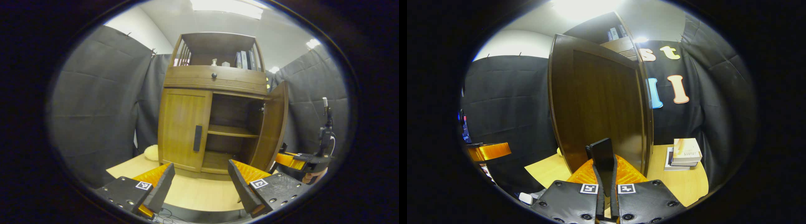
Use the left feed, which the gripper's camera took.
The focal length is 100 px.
**Question:** Hey, which is nearer the camera, the inner shelf @ (232, 132) or the spot at (228, 50)?
[a] the inner shelf @ (232, 132)
[b] the spot at (228, 50)
**Answer:** a

**Question:** Report the depth value at the wooden shoe cabinet @ (215, 81).
[a] 49 cm
[b] 29 cm
**Answer:** a

**Question:** please estimate depth for the dark handle @ (197, 139)
[a] 79 cm
[b] 28 cm
[c] 17 cm
[d] 47 cm
**Answer:** d

